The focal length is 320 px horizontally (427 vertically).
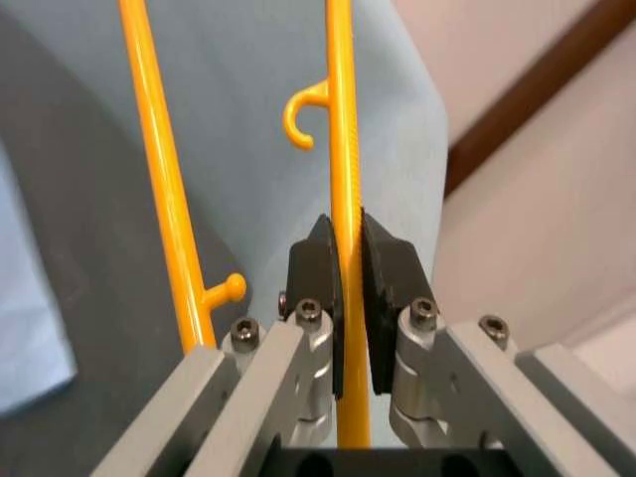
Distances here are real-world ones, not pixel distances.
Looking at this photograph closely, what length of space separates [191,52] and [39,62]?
0.723 ft

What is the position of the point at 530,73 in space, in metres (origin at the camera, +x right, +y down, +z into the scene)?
(0.310, -0.181, 0.459)

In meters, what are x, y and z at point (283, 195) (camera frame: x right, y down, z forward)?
(-0.048, -0.052, 0.493)

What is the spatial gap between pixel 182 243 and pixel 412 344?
0.299 ft

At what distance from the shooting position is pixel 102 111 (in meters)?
0.463

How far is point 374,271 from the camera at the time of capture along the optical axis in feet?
0.352

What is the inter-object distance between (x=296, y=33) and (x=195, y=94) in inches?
6.17

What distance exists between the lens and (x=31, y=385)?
0.258m

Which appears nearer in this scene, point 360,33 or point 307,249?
point 307,249

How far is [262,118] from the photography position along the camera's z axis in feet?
1.502

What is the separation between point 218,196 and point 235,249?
75mm

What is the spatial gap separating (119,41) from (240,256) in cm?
28.8

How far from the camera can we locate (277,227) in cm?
50.8

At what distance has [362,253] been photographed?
12.5 centimetres

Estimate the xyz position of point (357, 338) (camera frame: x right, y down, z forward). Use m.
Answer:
(0.015, 0.027, 0.118)

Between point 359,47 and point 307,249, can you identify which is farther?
point 359,47

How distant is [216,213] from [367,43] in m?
0.295

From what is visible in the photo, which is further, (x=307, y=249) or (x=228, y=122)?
(x=228, y=122)

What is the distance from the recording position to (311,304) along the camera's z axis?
93mm

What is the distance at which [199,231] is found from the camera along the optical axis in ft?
1.706

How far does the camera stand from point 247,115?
458mm
